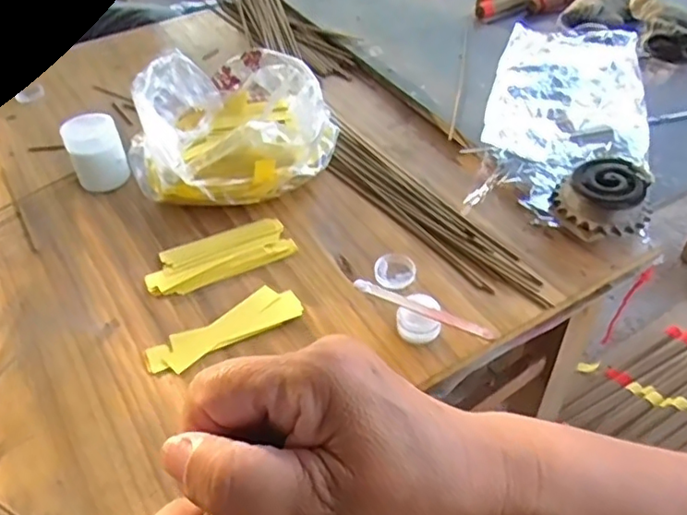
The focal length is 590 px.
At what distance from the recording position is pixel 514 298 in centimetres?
51.9

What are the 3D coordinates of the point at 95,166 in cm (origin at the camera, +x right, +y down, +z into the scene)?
(-26.2, -9.6, 62.6)

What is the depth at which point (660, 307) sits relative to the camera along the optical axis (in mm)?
1037

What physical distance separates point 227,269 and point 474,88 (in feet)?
1.287

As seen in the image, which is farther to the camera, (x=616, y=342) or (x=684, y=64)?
(x=616, y=342)

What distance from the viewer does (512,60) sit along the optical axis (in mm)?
746

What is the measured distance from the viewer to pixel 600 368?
93.9cm

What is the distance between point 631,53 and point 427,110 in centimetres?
27.8

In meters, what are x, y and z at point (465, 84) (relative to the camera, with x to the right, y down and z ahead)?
(0.154, -0.218, 0.745)

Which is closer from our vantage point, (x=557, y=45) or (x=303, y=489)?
(x=303, y=489)

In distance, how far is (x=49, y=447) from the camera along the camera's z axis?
435mm

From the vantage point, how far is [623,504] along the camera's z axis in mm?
204

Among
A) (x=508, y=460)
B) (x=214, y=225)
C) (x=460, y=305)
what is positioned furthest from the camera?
(x=214, y=225)

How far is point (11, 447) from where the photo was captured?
0.433 meters

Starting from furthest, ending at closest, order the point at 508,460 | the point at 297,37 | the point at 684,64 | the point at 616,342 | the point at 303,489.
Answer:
1. the point at 616,342
2. the point at 297,37
3. the point at 684,64
4. the point at 508,460
5. the point at 303,489

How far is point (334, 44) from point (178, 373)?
1.851 ft

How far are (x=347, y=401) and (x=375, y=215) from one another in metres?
0.436

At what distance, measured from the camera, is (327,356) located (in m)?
0.185

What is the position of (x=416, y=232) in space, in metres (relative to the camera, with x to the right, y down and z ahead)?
(0.072, -0.025, 0.582)

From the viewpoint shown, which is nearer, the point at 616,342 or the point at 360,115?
the point at 360,115

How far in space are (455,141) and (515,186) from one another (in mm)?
109

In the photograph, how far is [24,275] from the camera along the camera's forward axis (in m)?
0.559

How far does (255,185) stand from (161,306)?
154 millimetres
